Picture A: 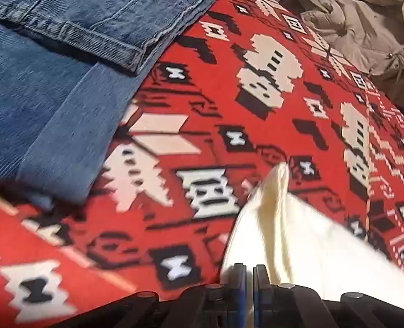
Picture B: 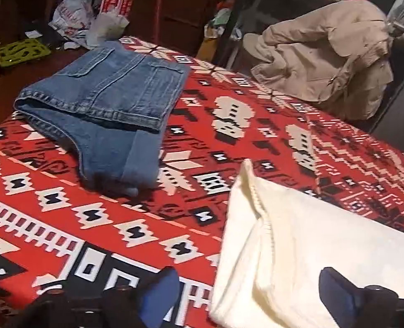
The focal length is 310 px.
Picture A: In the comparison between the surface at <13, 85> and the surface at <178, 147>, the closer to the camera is the surface at <13, 85>.
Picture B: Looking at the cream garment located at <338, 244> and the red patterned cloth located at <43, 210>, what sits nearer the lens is the red patterned cloth.
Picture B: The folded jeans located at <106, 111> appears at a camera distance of 35.4 cm.
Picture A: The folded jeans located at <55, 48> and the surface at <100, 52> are 3.4 cm apart.
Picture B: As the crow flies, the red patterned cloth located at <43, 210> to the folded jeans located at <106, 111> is 14.4 cm.
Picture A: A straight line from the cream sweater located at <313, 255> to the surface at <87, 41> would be 19.5 cm long.
